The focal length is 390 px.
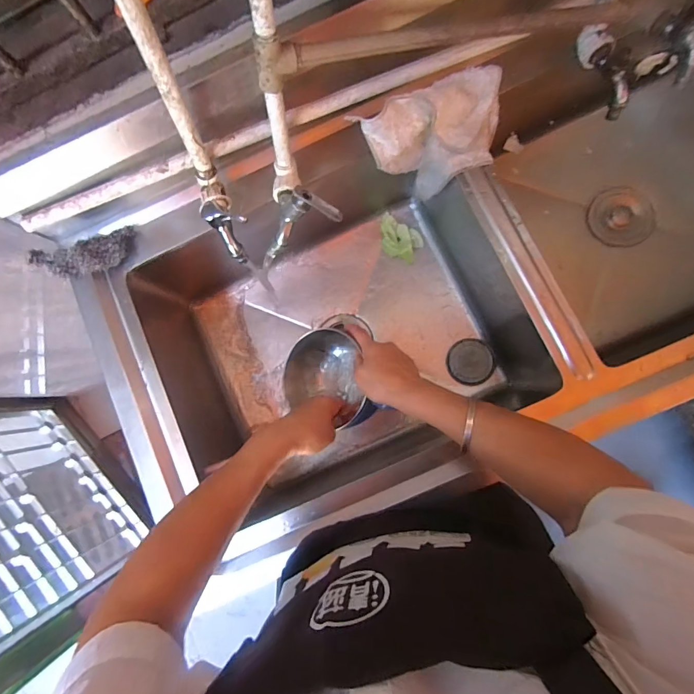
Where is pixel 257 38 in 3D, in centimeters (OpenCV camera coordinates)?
(-8.8, -30.5, 37.8)

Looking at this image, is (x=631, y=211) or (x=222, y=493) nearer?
(x=222, y=493)

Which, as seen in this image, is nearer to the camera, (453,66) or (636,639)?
(636,639)

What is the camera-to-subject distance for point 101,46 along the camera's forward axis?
0.47 meters

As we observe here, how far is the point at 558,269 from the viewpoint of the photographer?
72.7 centimetres

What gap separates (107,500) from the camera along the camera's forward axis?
1187 millimetres

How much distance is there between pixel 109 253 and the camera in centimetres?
54.8

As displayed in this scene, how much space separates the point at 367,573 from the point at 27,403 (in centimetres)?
139.6

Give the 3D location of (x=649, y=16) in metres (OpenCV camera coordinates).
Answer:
(0.378, -0.414, 0.489)

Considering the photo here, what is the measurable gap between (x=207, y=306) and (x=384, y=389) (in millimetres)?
468

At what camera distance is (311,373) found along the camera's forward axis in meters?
0.61

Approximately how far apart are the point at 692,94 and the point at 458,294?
545 millimetres

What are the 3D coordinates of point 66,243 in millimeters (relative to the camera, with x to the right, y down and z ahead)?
(-421, -156, 576)

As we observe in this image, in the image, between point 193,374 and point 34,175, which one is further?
point 193,374

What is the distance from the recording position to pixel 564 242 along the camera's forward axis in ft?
2.36

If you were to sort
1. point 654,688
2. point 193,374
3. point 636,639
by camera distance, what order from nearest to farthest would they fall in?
point 654,688 → point 636,639 → point 193,374

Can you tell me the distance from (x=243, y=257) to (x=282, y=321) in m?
0.24

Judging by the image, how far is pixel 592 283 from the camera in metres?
0.71

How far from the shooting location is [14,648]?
0.73 m

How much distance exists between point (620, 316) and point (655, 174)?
1.071 feet

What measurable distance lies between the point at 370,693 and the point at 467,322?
62.3cm

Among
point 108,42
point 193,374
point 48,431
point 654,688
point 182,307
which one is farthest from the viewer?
point 48,431

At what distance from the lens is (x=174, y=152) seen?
0.50 meters
